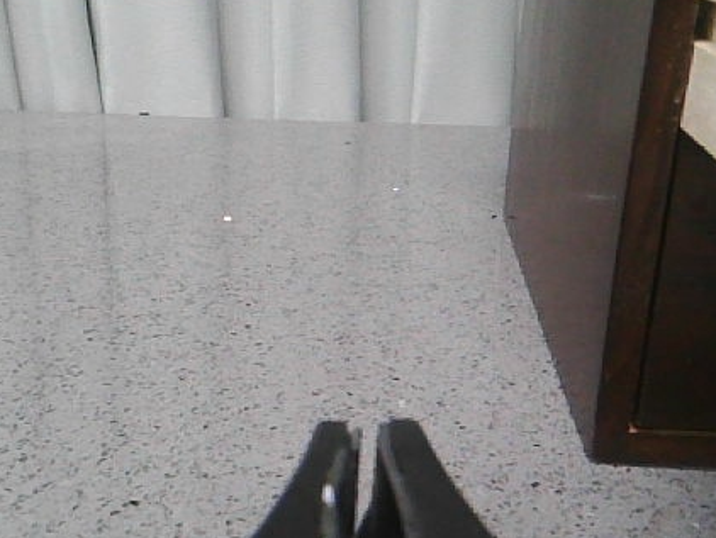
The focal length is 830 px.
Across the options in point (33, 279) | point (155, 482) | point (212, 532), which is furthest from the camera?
point (33, 279)

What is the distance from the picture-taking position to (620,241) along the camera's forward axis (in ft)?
0.821

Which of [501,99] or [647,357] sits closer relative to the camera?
[647,357]

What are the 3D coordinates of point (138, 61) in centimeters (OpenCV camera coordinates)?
(-18.9, -17.8, 71.9)

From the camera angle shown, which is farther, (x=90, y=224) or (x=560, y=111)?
(x=90, y=224)

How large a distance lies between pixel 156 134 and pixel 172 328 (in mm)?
346

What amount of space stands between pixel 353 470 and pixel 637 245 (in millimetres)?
175

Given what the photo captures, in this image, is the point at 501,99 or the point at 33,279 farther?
the point at 501,99

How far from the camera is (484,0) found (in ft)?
2.272

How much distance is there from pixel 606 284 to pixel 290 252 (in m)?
0.222

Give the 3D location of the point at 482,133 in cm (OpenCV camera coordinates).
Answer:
(10.6, -11.5, 70.6)

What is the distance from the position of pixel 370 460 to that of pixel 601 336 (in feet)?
0.598

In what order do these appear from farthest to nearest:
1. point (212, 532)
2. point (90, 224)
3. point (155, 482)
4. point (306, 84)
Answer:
point (306, 84) → point (90, 224) → point (155, 482) → point (212, 532)

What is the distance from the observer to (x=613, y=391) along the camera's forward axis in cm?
26.9

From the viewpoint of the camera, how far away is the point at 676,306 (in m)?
0.255

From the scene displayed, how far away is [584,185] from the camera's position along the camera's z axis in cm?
29.4

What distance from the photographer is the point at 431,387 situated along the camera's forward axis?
325 millimetres

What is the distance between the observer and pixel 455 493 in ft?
0.304

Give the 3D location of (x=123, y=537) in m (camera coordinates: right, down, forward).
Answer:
(-0.068, 0.077, 0.247)

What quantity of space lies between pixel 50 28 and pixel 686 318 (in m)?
0.618

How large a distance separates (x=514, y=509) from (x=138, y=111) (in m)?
0.576

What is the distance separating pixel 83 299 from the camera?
39.3 cm

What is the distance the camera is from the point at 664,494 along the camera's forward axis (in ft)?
0.877
